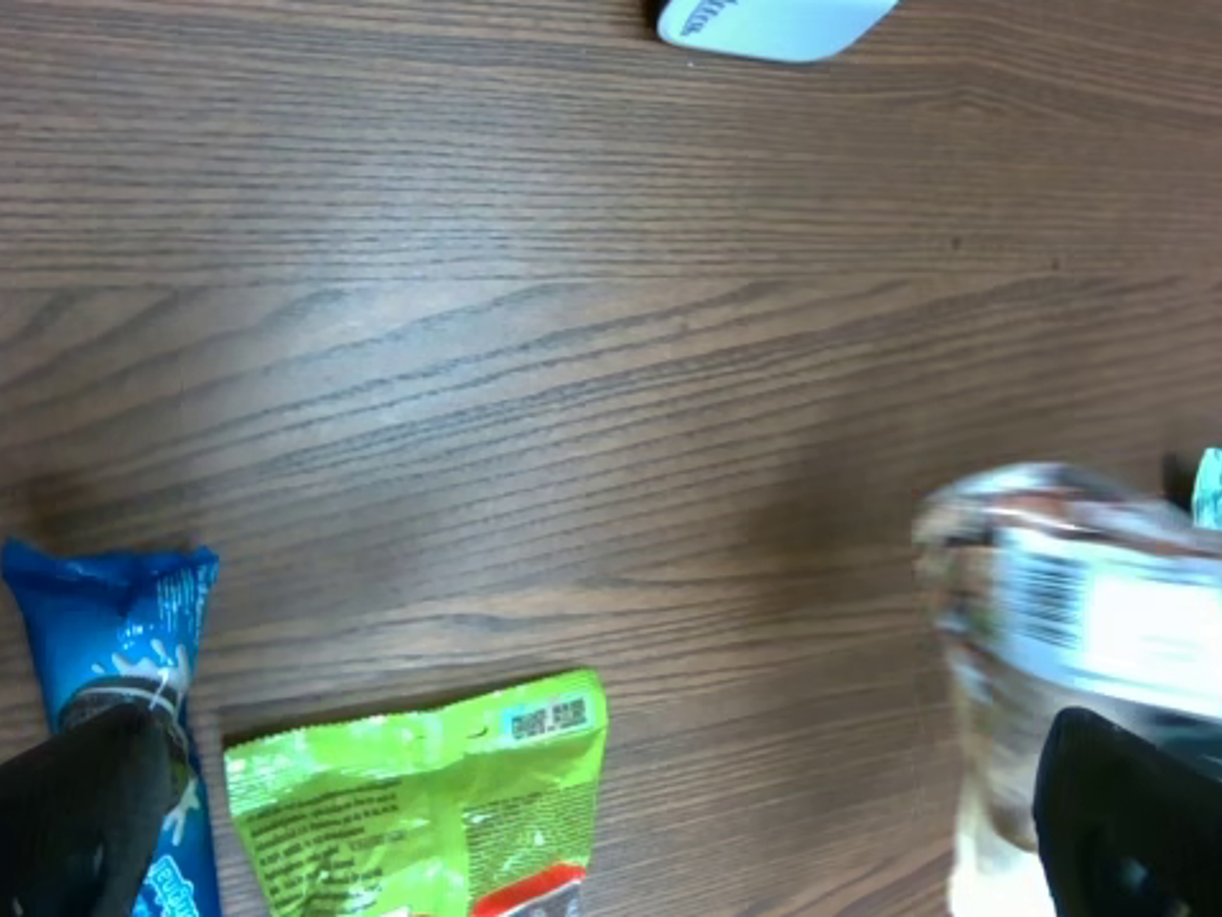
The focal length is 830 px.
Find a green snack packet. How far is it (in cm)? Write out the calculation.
Location: (413, 813)
Opposite edges: (251, 860), (597, 788)
Size in the image = sqrt((597 - 251)**2 + (860 - 788)**2) = 353 px
True size ~ 13.3 cm
Depth = focal length * true size / size in the image = 830 * 13.3 / 353 = 31.3 cm
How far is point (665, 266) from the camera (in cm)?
34.3
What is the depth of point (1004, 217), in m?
0.409
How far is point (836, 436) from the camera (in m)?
0.380
